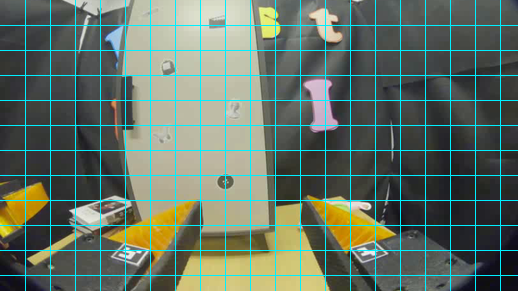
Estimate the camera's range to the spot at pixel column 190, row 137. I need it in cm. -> Maybe 46.9 centimeters.
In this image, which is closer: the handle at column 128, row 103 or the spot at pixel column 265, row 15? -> The handle at column 128, row 103 is nearer.
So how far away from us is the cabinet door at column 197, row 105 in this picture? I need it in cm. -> 45.7 centimeters, roughly.
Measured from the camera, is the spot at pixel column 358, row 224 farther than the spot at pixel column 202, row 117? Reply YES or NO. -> NO
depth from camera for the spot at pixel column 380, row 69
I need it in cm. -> It's about 101.5 centimeters away.
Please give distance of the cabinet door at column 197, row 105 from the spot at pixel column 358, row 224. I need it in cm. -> About 43.9 centimeters.
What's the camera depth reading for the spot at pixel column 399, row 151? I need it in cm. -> It's roughly 103.8 centimeters from the lens.
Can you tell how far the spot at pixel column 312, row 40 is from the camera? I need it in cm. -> The camera is 99.8 centimeters from the spot at pixel column 312, row 40.
